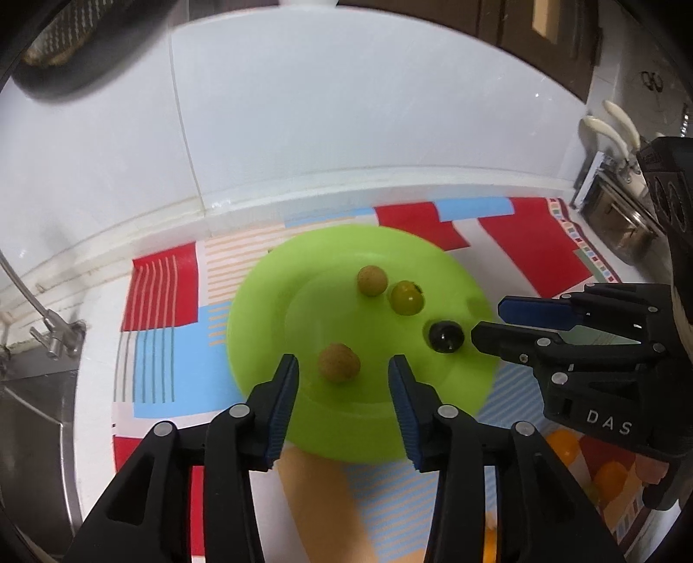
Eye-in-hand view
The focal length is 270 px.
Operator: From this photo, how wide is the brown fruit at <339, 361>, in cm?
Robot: 2.8 centimetres
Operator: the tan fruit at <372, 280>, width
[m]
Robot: 0.026 metres
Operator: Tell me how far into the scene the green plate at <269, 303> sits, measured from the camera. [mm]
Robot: 213 millimetres
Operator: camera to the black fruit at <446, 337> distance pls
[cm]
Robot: 18.3 centimetres
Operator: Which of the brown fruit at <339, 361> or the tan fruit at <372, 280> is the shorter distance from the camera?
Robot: the brown fruit
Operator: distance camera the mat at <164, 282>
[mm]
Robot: 230 millimetres
